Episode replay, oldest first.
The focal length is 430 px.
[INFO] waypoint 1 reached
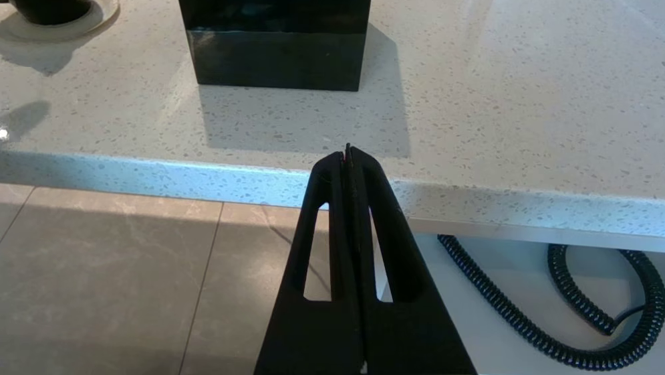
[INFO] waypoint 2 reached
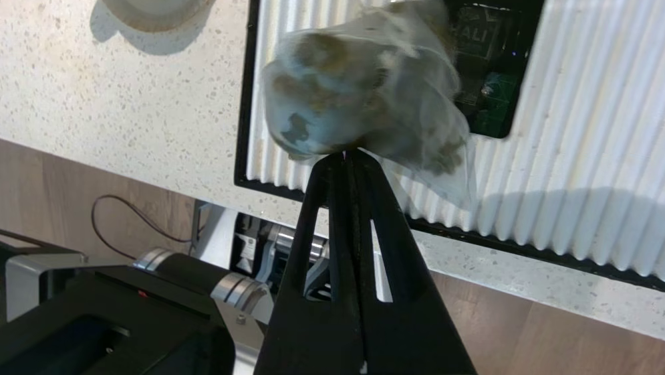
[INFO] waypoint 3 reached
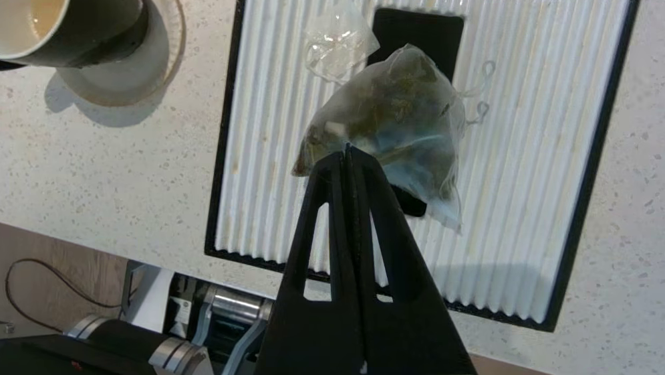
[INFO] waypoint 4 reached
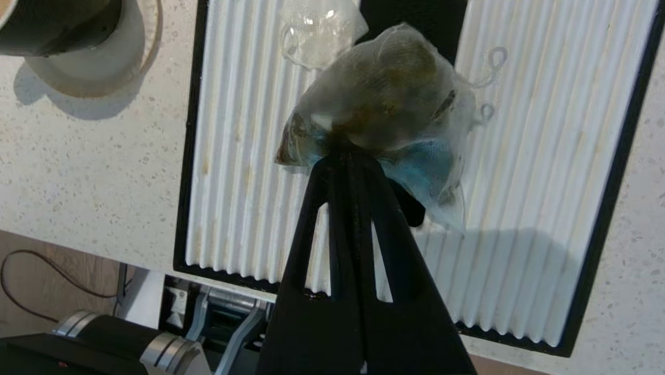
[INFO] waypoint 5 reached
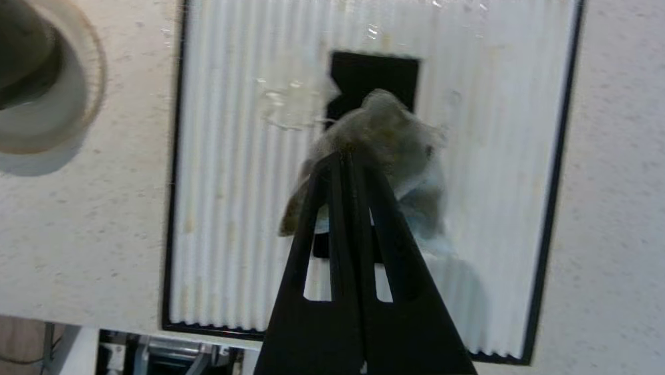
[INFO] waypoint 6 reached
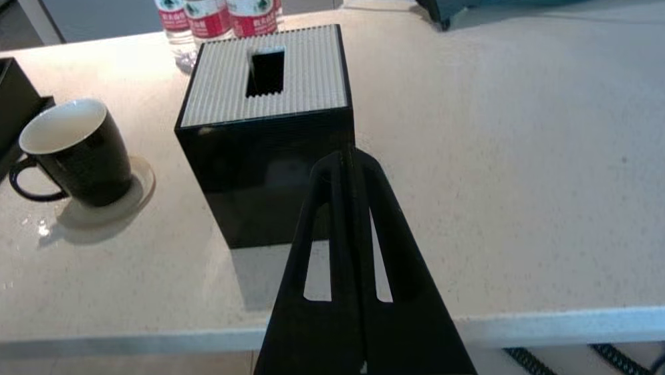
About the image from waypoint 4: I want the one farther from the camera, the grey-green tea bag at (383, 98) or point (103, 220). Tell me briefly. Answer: My answer is point (103, 220).
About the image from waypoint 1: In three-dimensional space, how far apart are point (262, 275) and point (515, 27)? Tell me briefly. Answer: They're about 93.2 cm apart.
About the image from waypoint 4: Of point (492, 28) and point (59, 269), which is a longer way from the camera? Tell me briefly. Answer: The more distant is point (59, 269).
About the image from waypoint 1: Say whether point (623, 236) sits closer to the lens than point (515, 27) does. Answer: Yes
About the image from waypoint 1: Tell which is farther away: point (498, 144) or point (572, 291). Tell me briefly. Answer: Point (572, 291), it's more distant.
